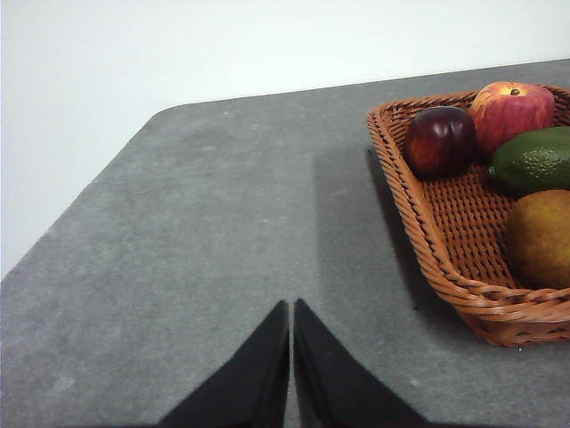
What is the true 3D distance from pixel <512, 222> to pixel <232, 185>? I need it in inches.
approximately 11.0 in
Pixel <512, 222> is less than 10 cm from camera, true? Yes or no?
no
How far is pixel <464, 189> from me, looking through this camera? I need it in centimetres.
approximately 35.9 cm
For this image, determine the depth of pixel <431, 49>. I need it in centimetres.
approximately 66.9 cm
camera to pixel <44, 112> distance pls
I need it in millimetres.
approximately 731 mm
